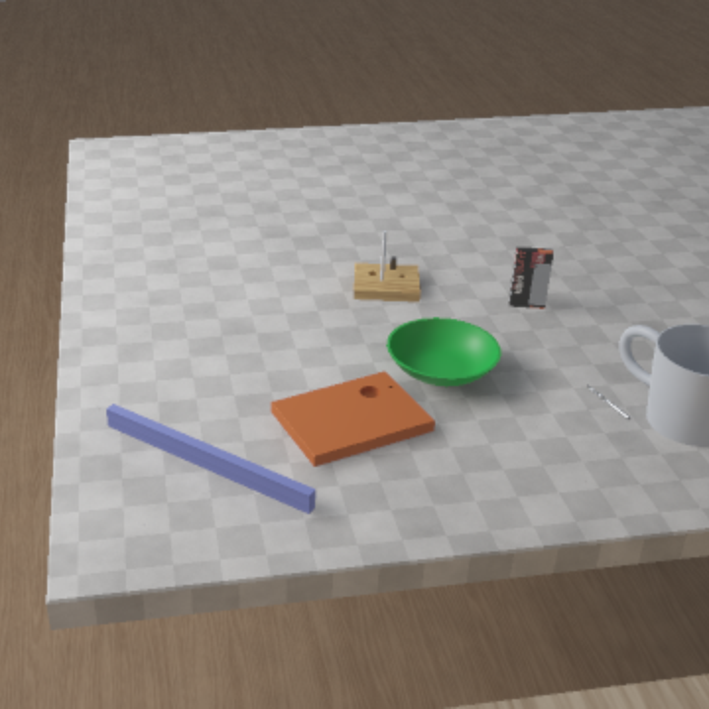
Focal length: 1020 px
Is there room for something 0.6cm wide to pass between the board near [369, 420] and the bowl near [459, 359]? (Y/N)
Y
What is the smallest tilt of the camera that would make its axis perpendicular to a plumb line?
around 33°
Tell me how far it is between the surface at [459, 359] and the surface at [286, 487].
around 26.2cm
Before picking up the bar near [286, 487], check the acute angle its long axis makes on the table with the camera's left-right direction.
around 30°
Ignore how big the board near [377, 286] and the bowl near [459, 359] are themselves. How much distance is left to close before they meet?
around 7.6cm
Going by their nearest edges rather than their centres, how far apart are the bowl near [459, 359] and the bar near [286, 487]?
around 17.7cm
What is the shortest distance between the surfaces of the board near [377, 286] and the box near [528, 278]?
around 9.2cm
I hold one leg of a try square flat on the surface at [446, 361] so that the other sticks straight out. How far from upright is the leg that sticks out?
around 1°
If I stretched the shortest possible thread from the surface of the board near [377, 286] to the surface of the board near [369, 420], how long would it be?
around 14.9cm
